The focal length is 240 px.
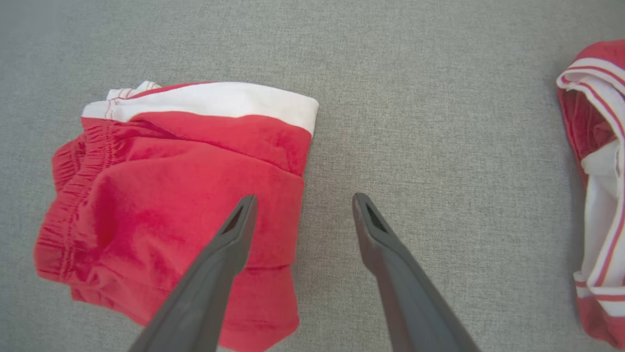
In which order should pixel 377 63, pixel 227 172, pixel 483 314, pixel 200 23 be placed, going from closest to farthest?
pixel 227 172 < pixel 483 314 < pixel 377 63 < pixel 200 23

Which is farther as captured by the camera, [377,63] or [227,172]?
[377,63]

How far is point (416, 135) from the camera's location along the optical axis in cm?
17.3

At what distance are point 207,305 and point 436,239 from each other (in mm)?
147

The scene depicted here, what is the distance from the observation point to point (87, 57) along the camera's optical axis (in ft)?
0.71

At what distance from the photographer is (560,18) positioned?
0.20 m

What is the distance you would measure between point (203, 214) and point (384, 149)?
0.413 ft

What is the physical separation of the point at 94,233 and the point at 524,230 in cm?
26.5

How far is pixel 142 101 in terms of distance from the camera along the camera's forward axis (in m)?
0.16

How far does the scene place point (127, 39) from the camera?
21.9cm

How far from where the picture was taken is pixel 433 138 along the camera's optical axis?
17.2cm

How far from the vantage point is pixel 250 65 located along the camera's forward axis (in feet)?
0.65

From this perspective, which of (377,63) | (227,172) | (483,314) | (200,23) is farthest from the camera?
(200,23)

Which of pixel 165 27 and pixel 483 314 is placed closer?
pixel 483 314

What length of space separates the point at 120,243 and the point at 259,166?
0.09 m

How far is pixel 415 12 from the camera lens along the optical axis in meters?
0.20

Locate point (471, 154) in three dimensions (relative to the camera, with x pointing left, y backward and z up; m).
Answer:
(-0.112, -0.168, 0.029)

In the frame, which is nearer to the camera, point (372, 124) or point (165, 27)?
point (372, 124)

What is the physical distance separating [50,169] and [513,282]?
1.189ft

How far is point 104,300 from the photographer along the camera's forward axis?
0.14 meters

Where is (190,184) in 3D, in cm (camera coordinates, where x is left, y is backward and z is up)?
(6.7, -13.0, 0.5)

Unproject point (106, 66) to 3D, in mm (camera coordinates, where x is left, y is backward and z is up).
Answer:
(188, -211, 116)

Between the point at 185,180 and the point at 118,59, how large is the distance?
0.18 meters
